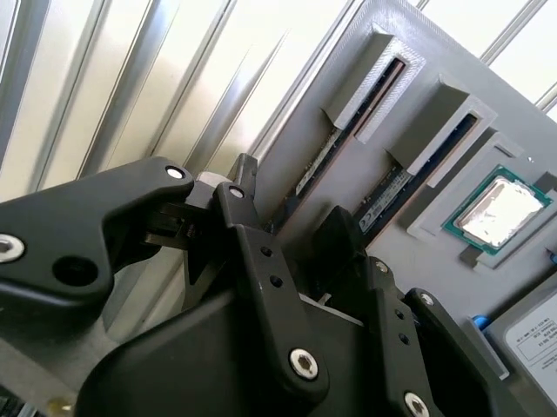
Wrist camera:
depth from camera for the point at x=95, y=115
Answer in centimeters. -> 14.8 cm
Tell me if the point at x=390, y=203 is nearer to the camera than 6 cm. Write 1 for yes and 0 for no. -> 0
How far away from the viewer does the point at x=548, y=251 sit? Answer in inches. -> 7.4 in
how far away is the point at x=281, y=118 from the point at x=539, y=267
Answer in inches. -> 6.6 in
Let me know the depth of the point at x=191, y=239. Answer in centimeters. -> 10.8 cm
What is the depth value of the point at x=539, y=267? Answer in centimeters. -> 19.2 cm
